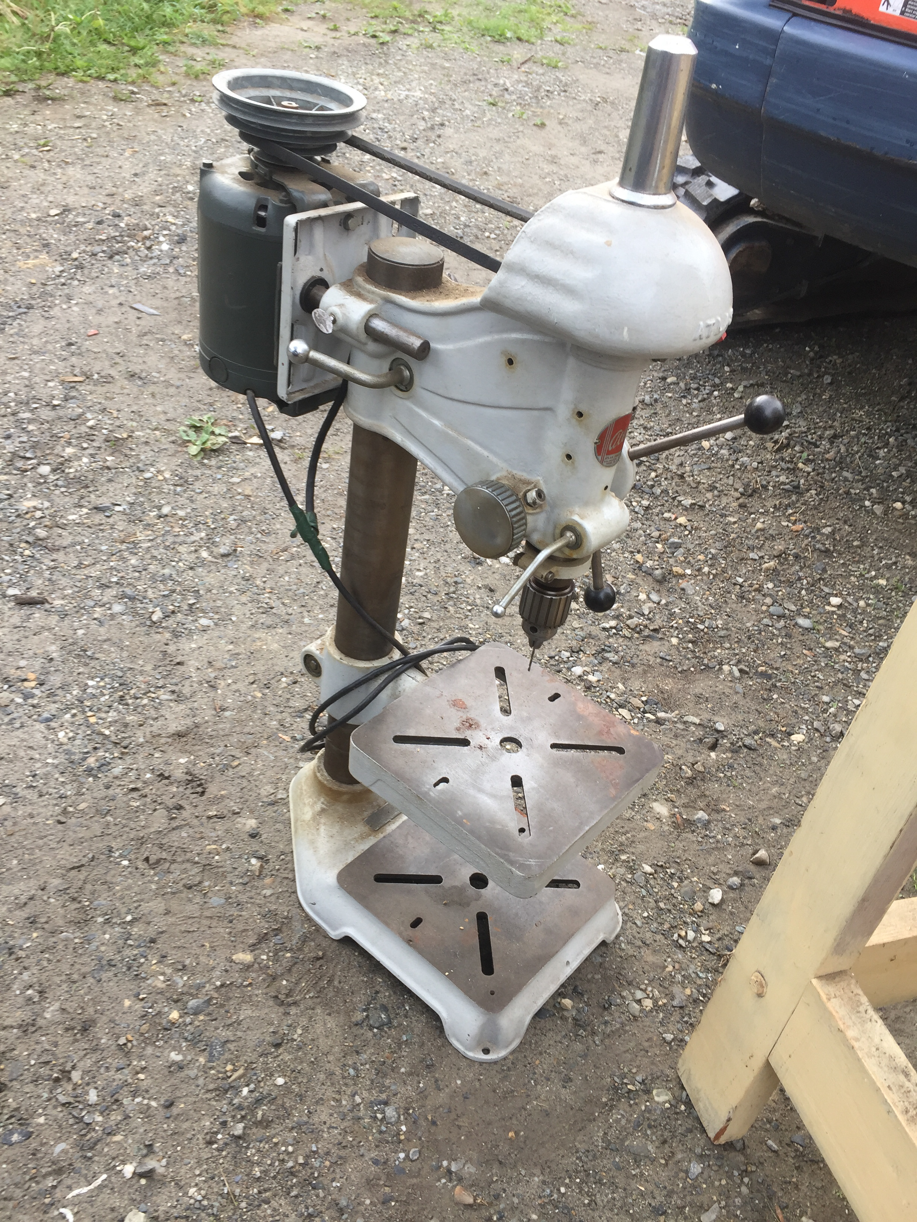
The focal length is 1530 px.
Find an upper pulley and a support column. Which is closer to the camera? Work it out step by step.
Upper pulley: at (288, 108), depth ≈ 133.4 cm
Support column: at (371, 561), depth ≈ 150.4 cm
Comparison: 133.4 < 150.4
Answer: upper pulley
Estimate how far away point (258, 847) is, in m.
1.714
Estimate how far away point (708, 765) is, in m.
1.939
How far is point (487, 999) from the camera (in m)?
1.514
